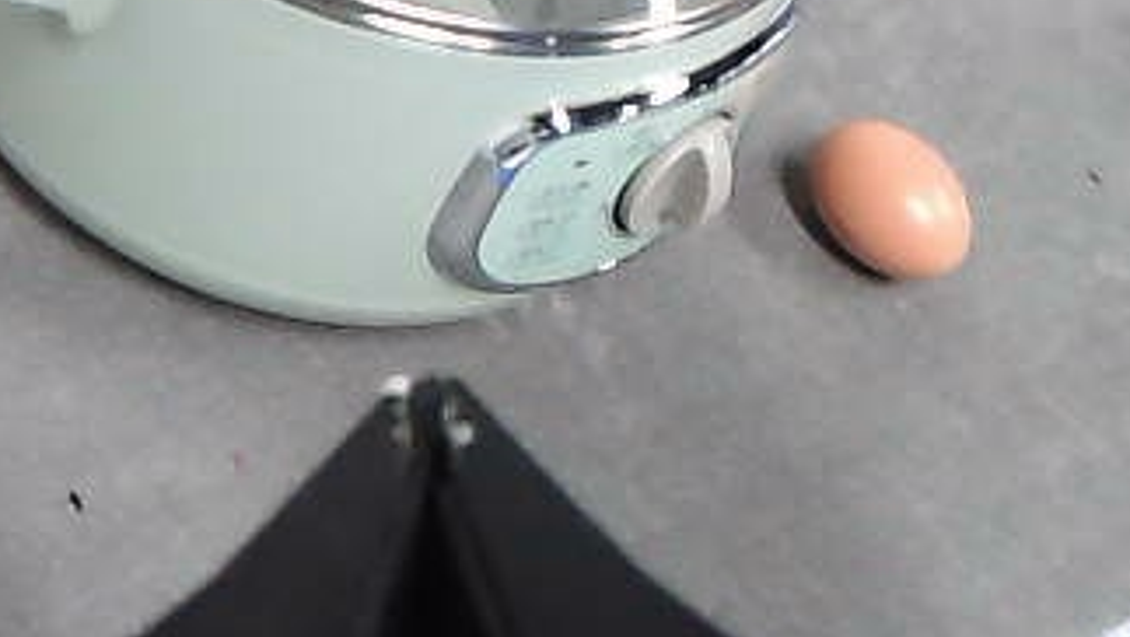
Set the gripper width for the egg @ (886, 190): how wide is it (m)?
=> 0.06 meters.
